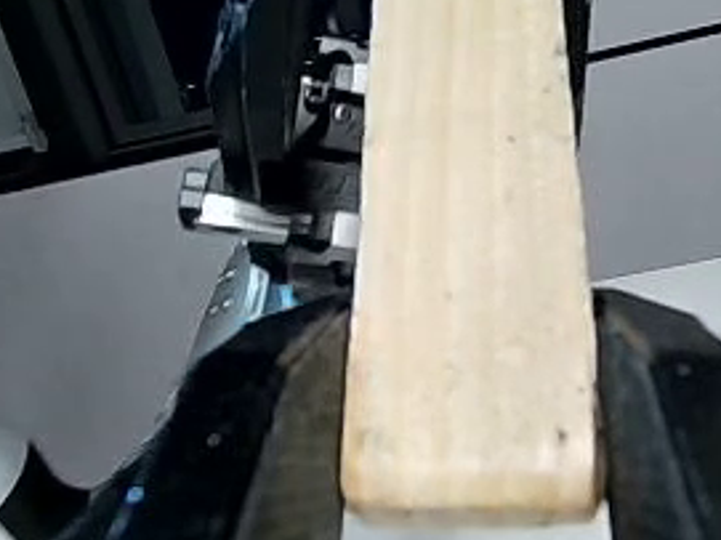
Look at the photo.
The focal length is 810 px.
Depth of the held leg seen at column 461, row 62 from the viewer? (in cm) Answer: roughly 11.1cm
Give me the range from the camera to pixel column 583, row 357. (in cm) Answer: roughly 8.9cm
For this image, determine the depth of pixel column 411, row 152. (in cm) Answer: roughly 10.5cm
